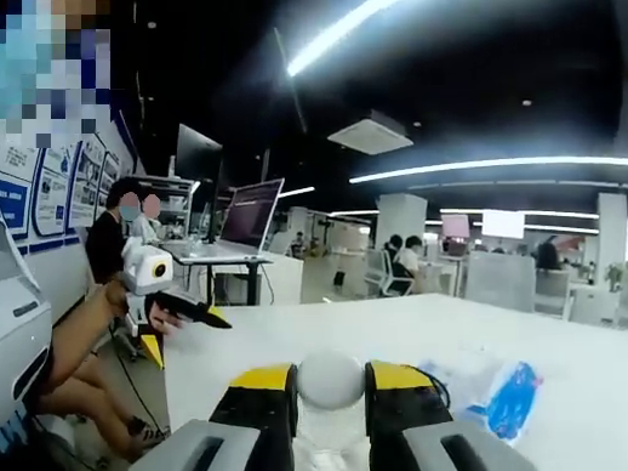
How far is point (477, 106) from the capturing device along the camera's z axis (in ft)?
7.608

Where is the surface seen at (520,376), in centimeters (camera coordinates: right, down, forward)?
(25.7, 17.5, 20.7)

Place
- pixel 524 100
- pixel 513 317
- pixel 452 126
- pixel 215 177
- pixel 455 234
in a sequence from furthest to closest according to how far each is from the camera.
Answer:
pixel 455 234 > pixel 452 126 > pixel 524 100 > pixel 215 177 > pixel 513 317

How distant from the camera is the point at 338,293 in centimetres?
419.7

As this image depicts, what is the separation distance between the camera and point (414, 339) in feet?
1.757

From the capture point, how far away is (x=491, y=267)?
1.258 metres

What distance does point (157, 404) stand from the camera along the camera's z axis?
0.974 m

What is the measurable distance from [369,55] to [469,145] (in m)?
2.277

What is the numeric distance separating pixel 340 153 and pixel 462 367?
179.22 inches

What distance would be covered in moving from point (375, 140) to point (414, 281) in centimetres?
202.8

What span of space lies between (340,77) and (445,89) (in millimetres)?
1178

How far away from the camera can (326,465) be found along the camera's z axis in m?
0.172

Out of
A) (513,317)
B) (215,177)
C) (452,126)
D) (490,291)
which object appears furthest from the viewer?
(452,126)

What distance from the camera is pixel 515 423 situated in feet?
0.494

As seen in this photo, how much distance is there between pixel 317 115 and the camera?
339.9 centimetres

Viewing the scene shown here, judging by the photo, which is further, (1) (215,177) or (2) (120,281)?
(1) (215,177)

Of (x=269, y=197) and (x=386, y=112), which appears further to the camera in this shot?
(x=386, y=112)

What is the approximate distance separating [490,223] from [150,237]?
3.802 meters

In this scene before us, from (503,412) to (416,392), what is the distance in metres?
0.238

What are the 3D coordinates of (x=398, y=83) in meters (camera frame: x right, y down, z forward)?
(0.897, -1.696, 2.377)

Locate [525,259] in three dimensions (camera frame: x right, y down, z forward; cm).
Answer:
(123.9, 12.2, 113.5)

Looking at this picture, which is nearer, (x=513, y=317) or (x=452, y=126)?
(x=513, y=317)

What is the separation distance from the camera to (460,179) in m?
4.639
